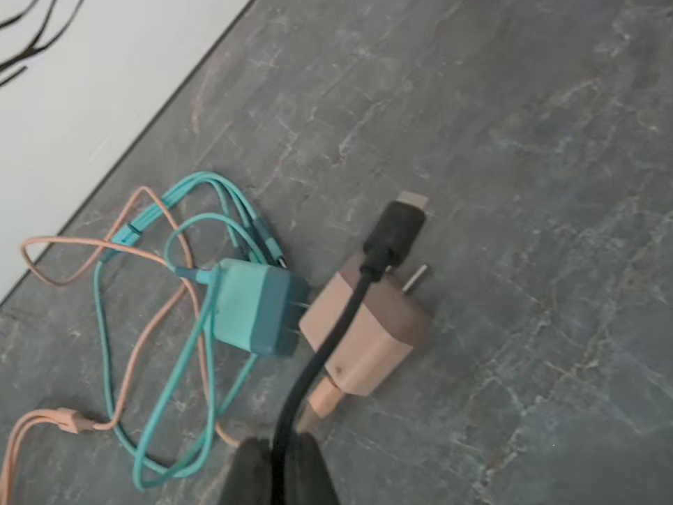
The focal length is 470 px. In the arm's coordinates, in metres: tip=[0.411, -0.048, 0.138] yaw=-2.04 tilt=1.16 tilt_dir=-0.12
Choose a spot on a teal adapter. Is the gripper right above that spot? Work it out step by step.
Teal adapter: at (254, 310)
Going straight down, the gripper lands at: (473, 477)
Error right in the picture ≈ -0.084 m
Error up in the picture ≈ 0.071 m
Picture right, in the arm's axes = (cos(yaw), sin(yaw)) = (cos(-2.04), sin(-2.04)) = (-0.452, -0.892)
Picture up, in the arm's axes = (-sin(yaw), cos(yaw)) = (0.892, -0.452)
Move = error right · picture right + error up · picture up = -0.084 · (-0.452, -0.892) + 0.071 · (0.892, -0.452) = (0.101, 0.043) m
Goal = tip + move = (0.411, -0.048) + (0.101, 0.043) = (0.512, -0.005) m
Distance to move = √(0.101² + 0.043²) = 0.110 m
Lined up (within 0.02 m)? 0.110 ≥ 0.02, so no
